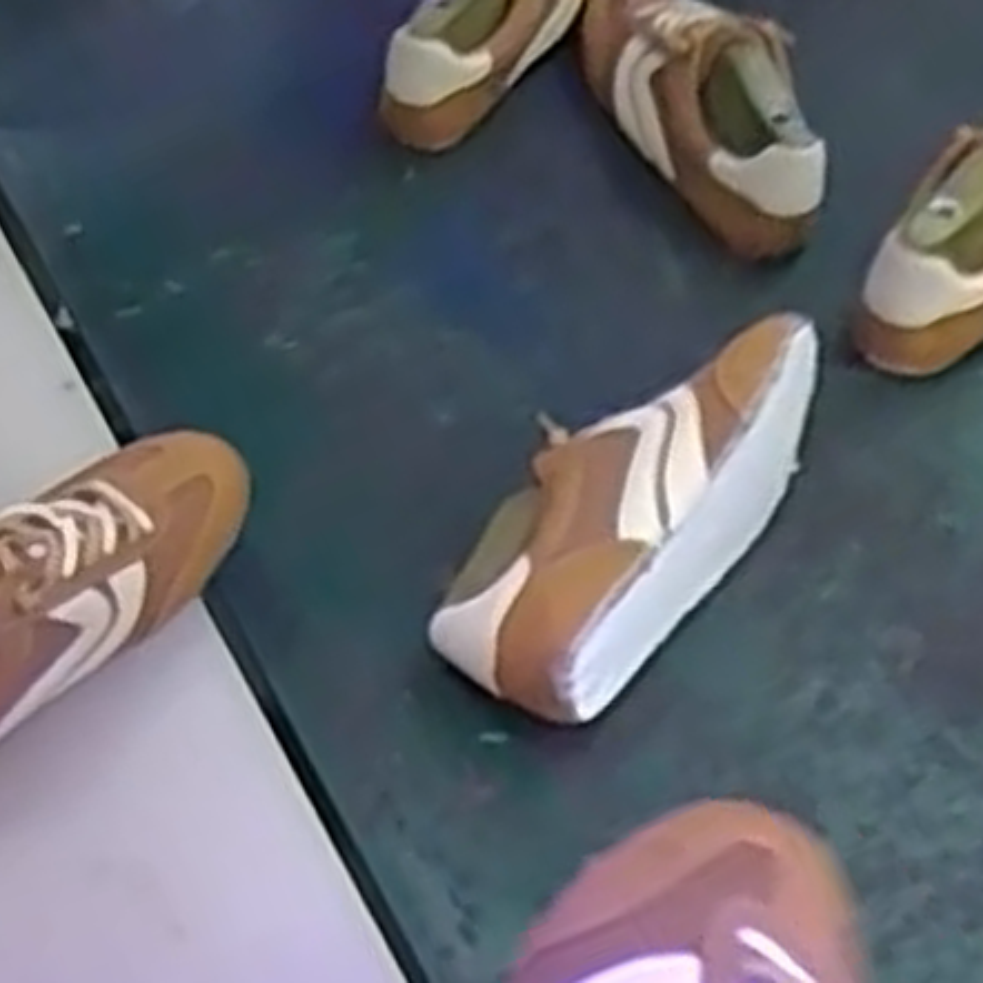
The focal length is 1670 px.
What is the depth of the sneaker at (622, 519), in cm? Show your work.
Edge pixels: (796, 314), (470, 679)
Actual size across the line of sight ≈ 23.9 cm
Size in pixels = √((796 − 470)² + (679 − 314)²) = 489 px
Distance = focal length × actual size ÷ size in pixels = 1670 × 23.9 ÷ 489 = 81.6 cm
